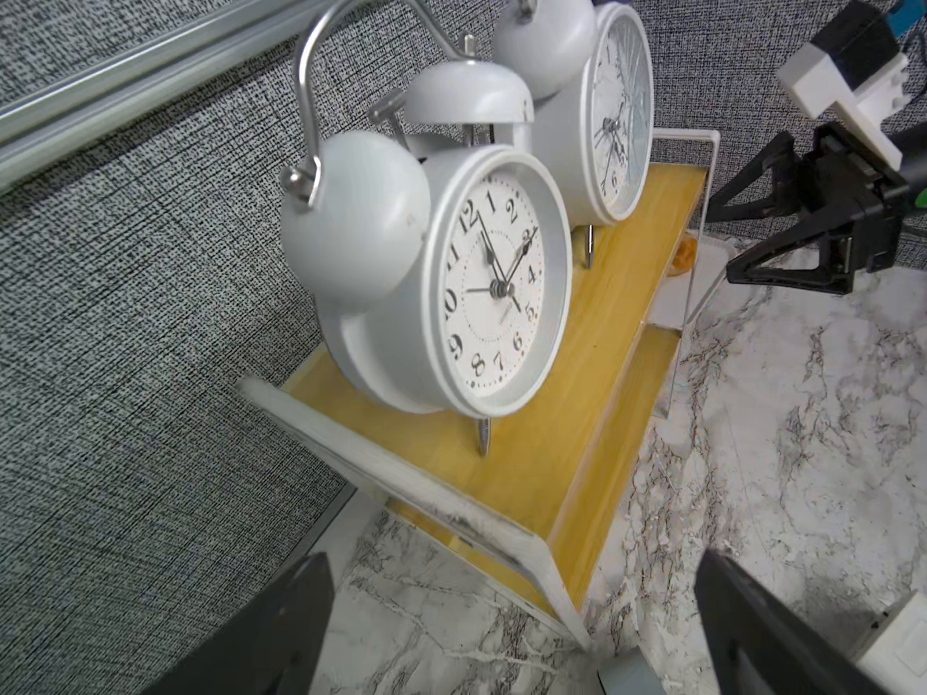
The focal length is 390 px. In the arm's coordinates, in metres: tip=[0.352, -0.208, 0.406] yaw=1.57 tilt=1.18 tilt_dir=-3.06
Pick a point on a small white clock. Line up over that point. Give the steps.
Small white clock: at (616, 76)
Where the gripper would land: (591, 672)
Gap right in the picture ≈ 0.069 m
Gap up in the picture ≈ 0.232 m
Picture right, in the arm's axes = (cos(yaw), sin(yaw)) = (cos(1.57), sin(1.57)) = (0.001, 1.000)
Picture up, in the arm's axes = (-sin(yaw), cos(yaw)) = (-1.000, 0.001)
Move = gap right · picture right + gap up · picture up = 0.069 · (0.001, 1.000) + 0.232 · (-1.000, 0.001) = (-0.232, 0.069) m
New position = tip + move = (0.352, -0.208) + (-0.232, 0.069) = (0.120, -0.139) m
Length of the move = √((-0.232)² + 0.069²) = 0.242 m
Lined up before moving (within 0.02 m)? 0.242 ≥ 0.02, so no
